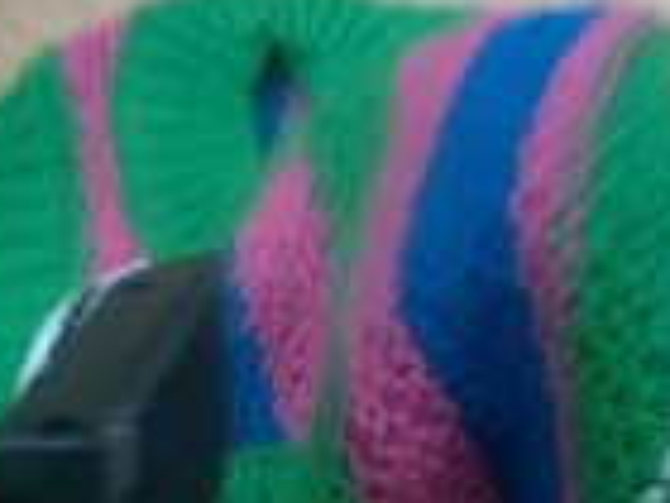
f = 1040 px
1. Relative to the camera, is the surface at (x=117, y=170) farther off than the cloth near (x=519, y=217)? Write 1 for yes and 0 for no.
1
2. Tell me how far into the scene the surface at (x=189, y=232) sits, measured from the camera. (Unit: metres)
approx. 0.156 metres
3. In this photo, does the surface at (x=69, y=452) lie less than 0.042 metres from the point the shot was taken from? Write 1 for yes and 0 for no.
0
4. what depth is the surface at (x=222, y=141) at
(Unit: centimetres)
approx. 16.6 centimetres
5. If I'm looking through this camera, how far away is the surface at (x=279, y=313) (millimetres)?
approx. 121 millimetres
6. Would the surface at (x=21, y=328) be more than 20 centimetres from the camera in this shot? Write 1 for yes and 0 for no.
0
